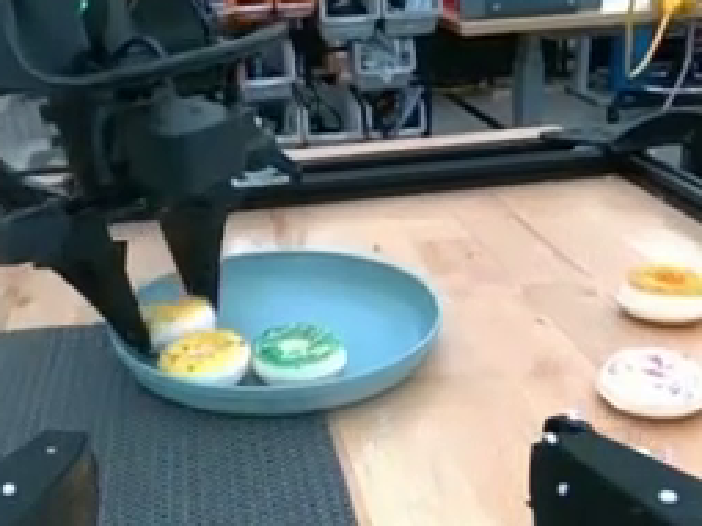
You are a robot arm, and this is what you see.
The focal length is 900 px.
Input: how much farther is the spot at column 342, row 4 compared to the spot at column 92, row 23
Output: The spot at column 342, row 4 sits 2070 mm further back.
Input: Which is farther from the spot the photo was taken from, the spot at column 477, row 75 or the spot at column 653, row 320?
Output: Farther: the spot at column 477, row 75
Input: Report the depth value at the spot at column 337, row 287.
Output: 556 mm, roughly.
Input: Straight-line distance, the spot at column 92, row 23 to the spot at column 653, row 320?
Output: Approximately 333 mm.
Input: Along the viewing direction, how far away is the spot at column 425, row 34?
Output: Somewhere near 2528 mm.
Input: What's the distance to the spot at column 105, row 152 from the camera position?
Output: The camera is 410 mm from the spot at column 105, row 152.
